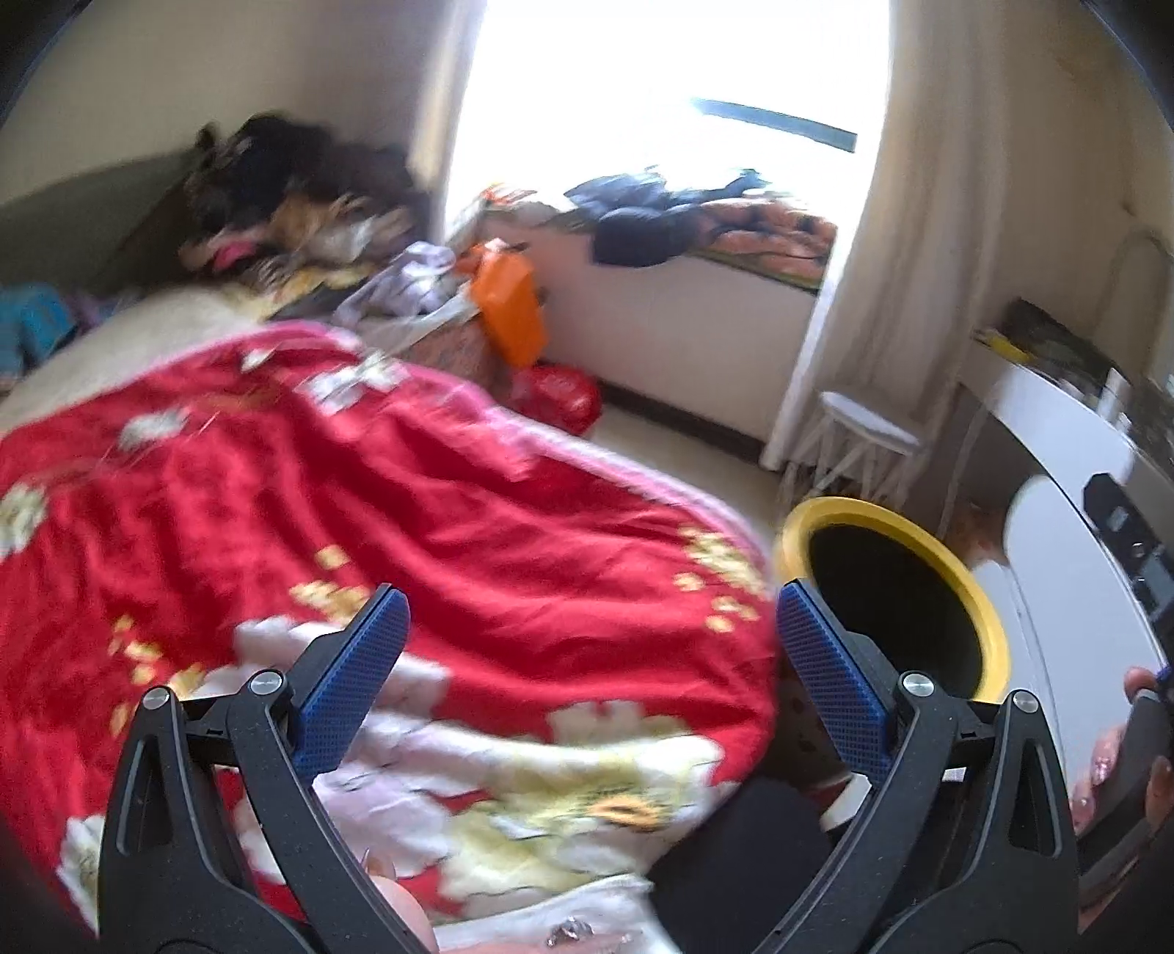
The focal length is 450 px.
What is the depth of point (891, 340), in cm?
109.5
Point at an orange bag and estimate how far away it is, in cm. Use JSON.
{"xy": [503, 289], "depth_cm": 141.4}
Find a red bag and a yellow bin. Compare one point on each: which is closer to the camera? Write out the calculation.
Red bag: at (560, 395), depth ≈ 153.4 cm
Yellow bin: at (894, 588), depth ≈ 40.7 cm
Comparison: 40.7 < 153.4
Closer: yellow bin
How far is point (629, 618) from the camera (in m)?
0.271
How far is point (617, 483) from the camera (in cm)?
40.2
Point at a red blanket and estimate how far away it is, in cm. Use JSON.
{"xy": [588, 601], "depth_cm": 28.5}
